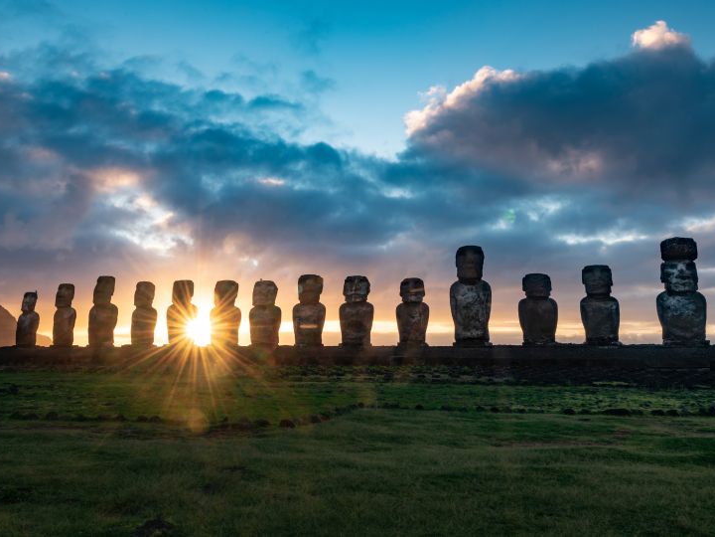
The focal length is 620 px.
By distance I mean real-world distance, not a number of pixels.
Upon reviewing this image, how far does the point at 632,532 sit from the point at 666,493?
0.75m

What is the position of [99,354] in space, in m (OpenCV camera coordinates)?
(-9.57, 3.20, 22.88)

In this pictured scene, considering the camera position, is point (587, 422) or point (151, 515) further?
point (587, 422)

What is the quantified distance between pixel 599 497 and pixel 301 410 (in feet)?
14.4

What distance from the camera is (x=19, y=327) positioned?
27.0m

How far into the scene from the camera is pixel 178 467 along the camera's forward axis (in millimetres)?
4057

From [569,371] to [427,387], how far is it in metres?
5.61

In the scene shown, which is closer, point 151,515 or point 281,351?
point 151,515

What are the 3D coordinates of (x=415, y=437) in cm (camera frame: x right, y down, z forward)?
(53, 153, 561)

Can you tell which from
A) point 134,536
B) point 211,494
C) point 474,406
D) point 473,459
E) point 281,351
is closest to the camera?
point 134,536

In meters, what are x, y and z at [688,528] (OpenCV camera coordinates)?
(1.65, 1.29, 3.09)

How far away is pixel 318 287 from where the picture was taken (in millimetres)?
21739

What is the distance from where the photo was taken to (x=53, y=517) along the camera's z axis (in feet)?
10.3

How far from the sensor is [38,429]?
590 centimetres

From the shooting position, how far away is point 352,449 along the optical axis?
491 centimetres

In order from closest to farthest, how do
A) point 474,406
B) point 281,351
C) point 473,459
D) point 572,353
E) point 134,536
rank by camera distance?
point 134,536 → point 473,459 → point 474,406 → point 572,353 → point 281,351

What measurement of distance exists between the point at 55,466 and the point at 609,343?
55.7 feet

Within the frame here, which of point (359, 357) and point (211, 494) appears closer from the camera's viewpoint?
point (211, 494)

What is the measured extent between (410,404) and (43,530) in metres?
5.95

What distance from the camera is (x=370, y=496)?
11.4 ft

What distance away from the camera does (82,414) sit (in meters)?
6.98

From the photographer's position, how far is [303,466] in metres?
4.15

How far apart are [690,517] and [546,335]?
52.6ft
